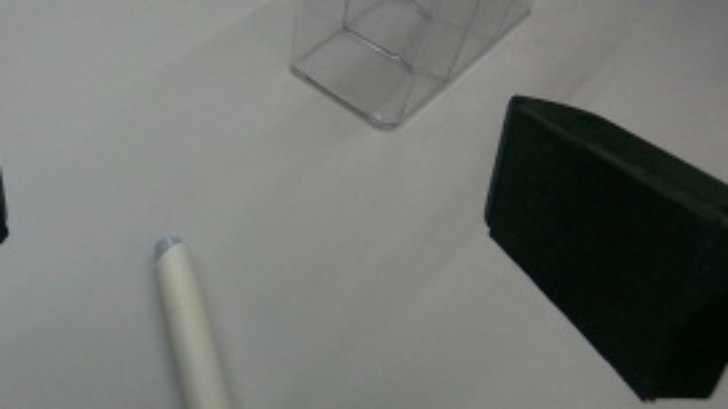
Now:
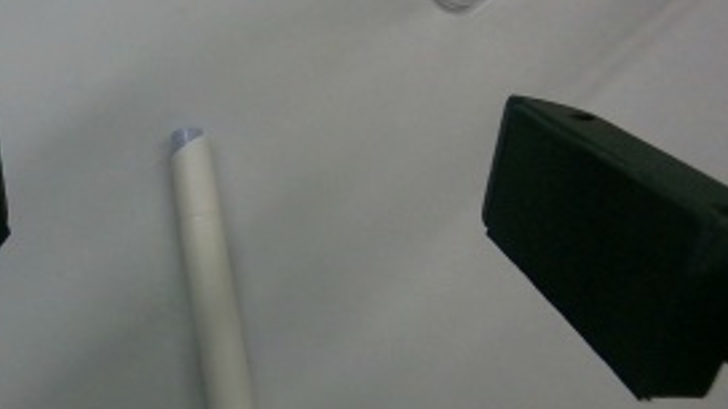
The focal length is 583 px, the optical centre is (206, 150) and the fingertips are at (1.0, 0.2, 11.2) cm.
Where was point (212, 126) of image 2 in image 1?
[190, 238]
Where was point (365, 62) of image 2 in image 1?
[317, 176]
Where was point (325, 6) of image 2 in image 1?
[277, 136]
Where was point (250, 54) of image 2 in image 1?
[218, 177]
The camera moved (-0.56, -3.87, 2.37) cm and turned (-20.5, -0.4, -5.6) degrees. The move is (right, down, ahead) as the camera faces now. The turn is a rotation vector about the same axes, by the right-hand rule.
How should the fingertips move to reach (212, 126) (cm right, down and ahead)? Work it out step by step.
In image 1: (190, 238)
Lens distortion: small
Corrected for the turn = (190, 238) rotated by (20.5, 0.4, 5.6) degrees = (196, 25)
Shift in y = 25 - 126 = -101 px
Pixels from centre = 25 - 150 = -125 px
Depth = (focal length × move down - pixels from centre × move ahead) / shift = (583 × (-3.87) - (-125) × 2.37) / (-101) = (-2256.21 - (-296.25)) / (-101) = -1959.96 / (-101) = 19.4 cm
Right of the camera = (x - centre x) × depth / focal length = (212 - 206) × 19.4 / 583 = 0.2 cm
Down from the camera = (y - centre y) × depth / focal length = (126 - 150) × 19.4 / 583 = -0.8 cm
Offset = (right, down, depth) - fingertips = (0.2, -0.8, 19.4) - (1.0, 0.2, 11.2) = (-0.8, -1.0, 8.2) cm
Is that point where the fingertips would close? no
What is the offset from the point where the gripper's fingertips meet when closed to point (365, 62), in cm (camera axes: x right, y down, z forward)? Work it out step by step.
In image 1: (317, 176)
Lens distortion: small
Corrected for the turn = (317, 176) rotated by (20.5, 0.4, 5.6) degrees = (334, -27)
Shift in y = -27 - 62 = -89 px
Pixels from centre = -27 - 150 = -177 px
Depth = (focal length × move down - pixels from centre × move ahead) / shift = (583 × (-3.87) - (-177) × 2.37) / (-89) = (-2256.21 - (-419.49)) / (-89) = -1836.72 / (-89) = 20.6 cm
Right of the camera = (x - centre x) × depth / focal length = (365 - 206) × 20.6 / 583 = 5.6 cm
Down from the camera = (y - centre y) × depth / focal length = (62 - 150) × 20.6 / 583 = -3.1 cm
Offset = (right, down, depth) - fingertips = (5.6, -3.1, 20.6) - (1.0, 0.2, 11.2) = (4.6, -3.3, 9.4) cm
Is that point where the fingertips would close? no
